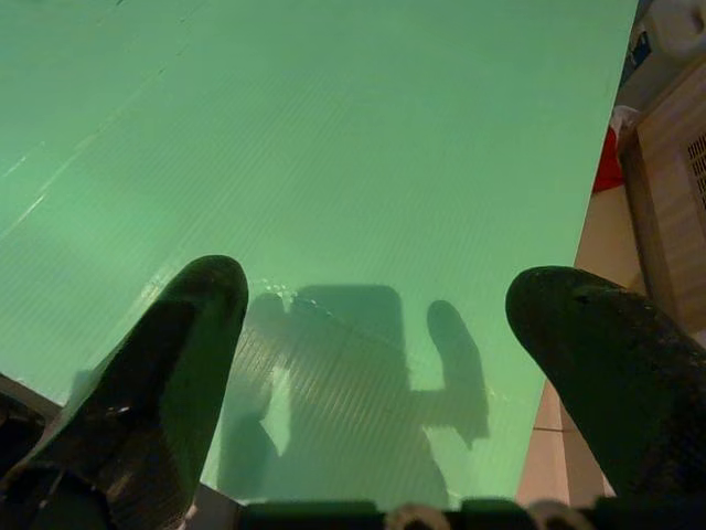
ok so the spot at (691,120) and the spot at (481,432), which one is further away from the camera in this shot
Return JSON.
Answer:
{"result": "spot at (691,120)"}
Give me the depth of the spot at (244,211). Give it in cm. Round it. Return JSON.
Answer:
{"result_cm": 22}
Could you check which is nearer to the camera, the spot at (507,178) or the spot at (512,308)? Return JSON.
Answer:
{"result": "spot at (512,308)"}
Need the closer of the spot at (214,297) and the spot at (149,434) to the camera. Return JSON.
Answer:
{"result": "spot at (149,434)"}
